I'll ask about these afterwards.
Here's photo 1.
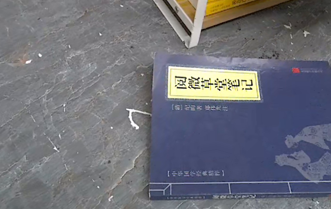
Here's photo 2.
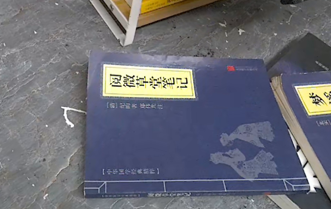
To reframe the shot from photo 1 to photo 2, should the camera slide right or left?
right

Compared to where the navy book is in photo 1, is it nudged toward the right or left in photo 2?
left

